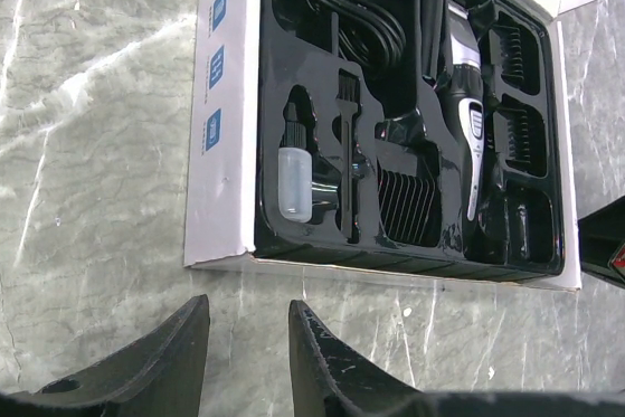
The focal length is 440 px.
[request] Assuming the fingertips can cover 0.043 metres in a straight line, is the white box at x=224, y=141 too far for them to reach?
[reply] Yes.
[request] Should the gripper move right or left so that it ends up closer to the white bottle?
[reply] Right.
